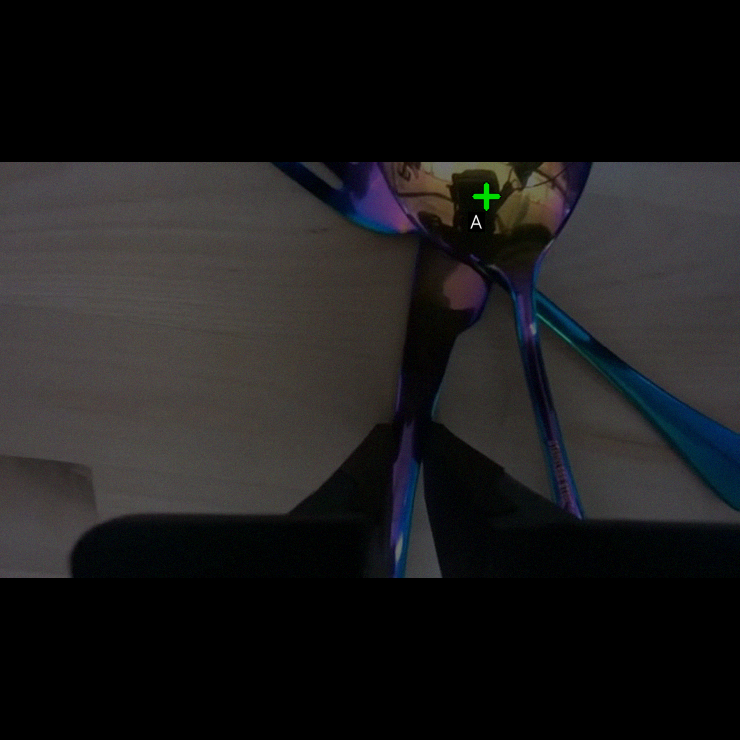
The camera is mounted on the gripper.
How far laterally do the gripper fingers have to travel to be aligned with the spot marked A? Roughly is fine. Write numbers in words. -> right: fourteen millimetres
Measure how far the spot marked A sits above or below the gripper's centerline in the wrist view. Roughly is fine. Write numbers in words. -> up: sixty-three millimetres
